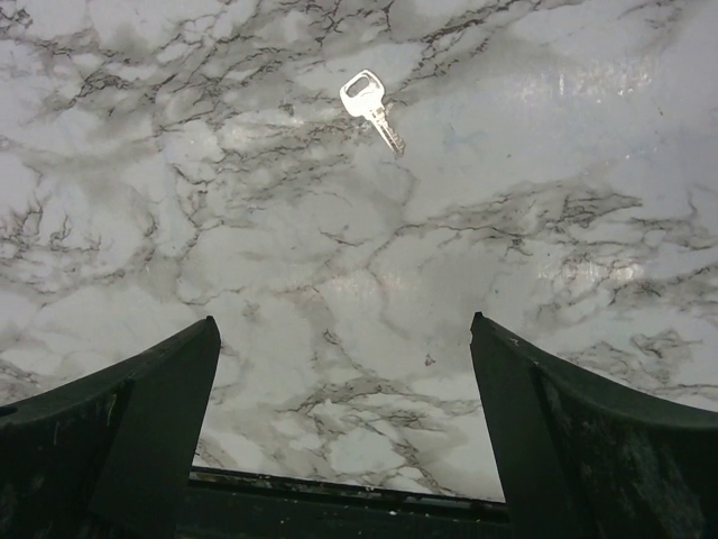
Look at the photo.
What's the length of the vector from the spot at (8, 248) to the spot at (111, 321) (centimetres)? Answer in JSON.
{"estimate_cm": 11}
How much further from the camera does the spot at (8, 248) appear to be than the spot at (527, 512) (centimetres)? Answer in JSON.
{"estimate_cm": 26}
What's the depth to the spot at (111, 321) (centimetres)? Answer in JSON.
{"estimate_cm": 35}
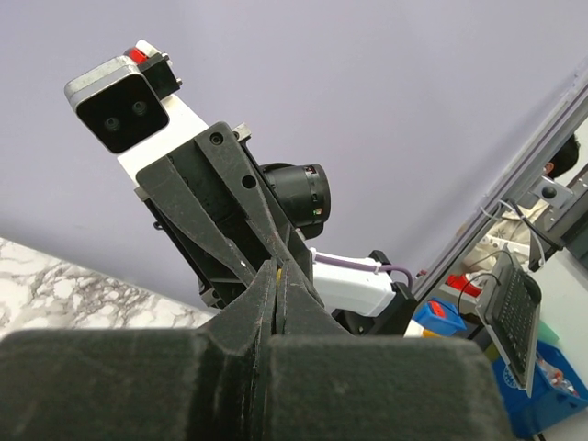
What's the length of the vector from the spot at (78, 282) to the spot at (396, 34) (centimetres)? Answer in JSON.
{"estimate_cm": 82}
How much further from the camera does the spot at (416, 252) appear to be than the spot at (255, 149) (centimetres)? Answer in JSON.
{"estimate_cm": 11}
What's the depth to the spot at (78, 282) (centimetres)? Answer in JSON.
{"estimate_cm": 80}
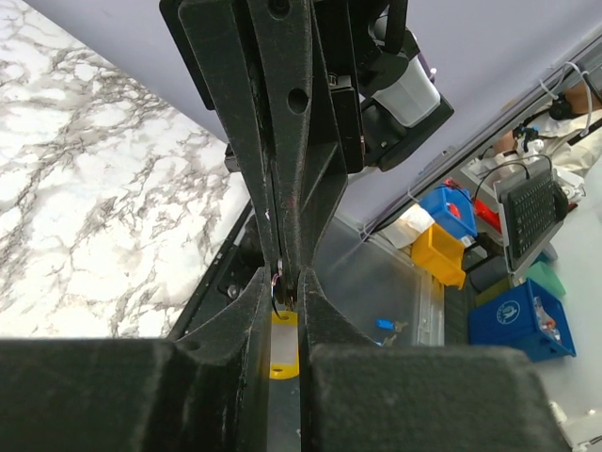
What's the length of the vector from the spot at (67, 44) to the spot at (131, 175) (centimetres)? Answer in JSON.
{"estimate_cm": 35}
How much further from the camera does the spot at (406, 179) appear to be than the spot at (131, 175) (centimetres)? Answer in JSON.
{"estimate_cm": 17}
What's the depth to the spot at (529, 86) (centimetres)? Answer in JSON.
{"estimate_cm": 67}
